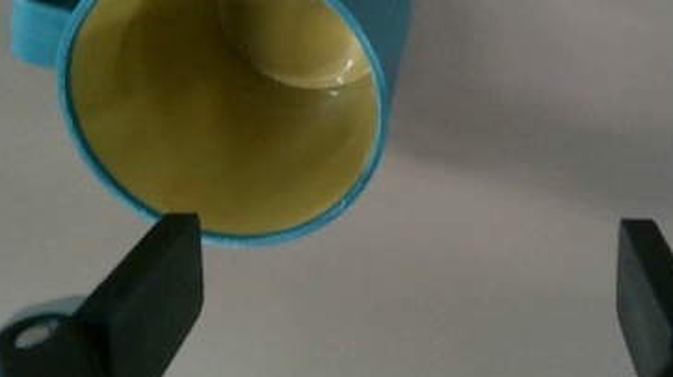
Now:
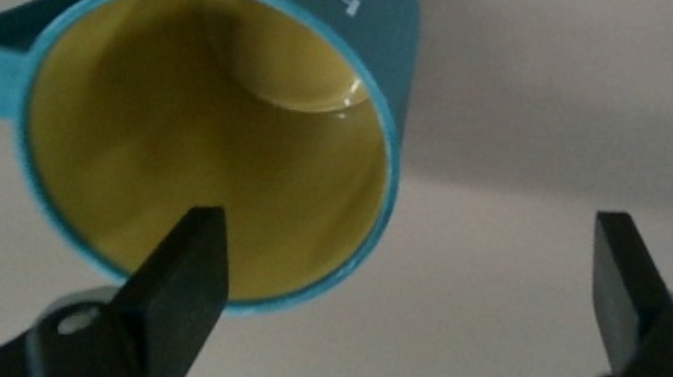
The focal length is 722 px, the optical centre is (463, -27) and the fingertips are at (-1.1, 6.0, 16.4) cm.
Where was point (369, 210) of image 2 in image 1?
[358, 162]
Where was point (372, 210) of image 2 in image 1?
[361, 162]
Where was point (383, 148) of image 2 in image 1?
[374, 112]
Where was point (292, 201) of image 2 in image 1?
[289, 160]
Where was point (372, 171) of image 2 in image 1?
[362, 135]
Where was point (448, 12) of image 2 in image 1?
[437, 2]
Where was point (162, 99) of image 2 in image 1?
[180, 63]
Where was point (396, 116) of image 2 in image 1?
[388, 84]
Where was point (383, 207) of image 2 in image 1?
[370, 161]
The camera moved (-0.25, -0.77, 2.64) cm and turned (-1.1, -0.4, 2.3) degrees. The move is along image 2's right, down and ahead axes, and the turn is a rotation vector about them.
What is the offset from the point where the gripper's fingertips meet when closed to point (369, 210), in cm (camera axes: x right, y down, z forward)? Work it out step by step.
Same point in image 1: (358, 162)
Lens distortion: small
With the camera's turn undone = (358, 162) rotated by (1.1, 0.4, -2.3) degrees = (371, 151)
Parallax in y = 151 - 210 = -59 px
Pixels from centre = 151 - (-27) = 178 px
Depth = (focal length * move down - pixels from centre * move ahead) / parallax = (722 * (-0.77) - 178 * 2.64) / (-59) = (-555.94 - 469.92) / (-59) = -1025.86 / (-59) = 17.4 cm
Right of the camera = (x - centre x) * depth / focal length = (369 - 463) * 17.4 / 722 = -2.3 cm
Down from the camera = (y - centre y) * depth / focal length = (210 - (-27)) * 17.4 / 722 = 5.7 cm
From the fingertips = (right, down, depth) - fingertips = (-2.3, 5.7, 17.4) - (-1.1, 6.0, 16.4) = (-1.2, -0.3, 1.0) cm
Is that point where the fingertips would close? maybe
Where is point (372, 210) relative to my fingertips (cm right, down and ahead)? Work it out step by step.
Same point in image 1: (361, 162)
Lens distortion: small
With the camera's turn undone = (361, 162) rotated by (1.1, 0.4, -2.3) degrees = (374, 151)
Parallax in y = 151 - 210 = -59 px
Pixels from centre = 151 - (-27) = 178 px
Depth = (focal length * move down - pixels from centre * move ahead) / parallax = (722 * (-0.77) - 178 * 2.64) / (-59) = (-555.94 - 469.92) / (-59) = -1025.86 / (-59) = 17.4 cm
Right of the camera = (x - centre x) * depth / focal length = (372 - 463) * 17.4 / 722 = -2.2 cm
Down from the camera = (y - centre y) * depth / focal length = (210 - (-27)) * 17.4 / 722 = 5.7 cm
From the fingertips = (right, down, depth) - fingertips = (-2.2, 5.7, 17.4) - (-1.1, 6.0, 16.4) = (-1.1, -0.3, 1.0) cm
Is that point where the fingertips would close? maybe
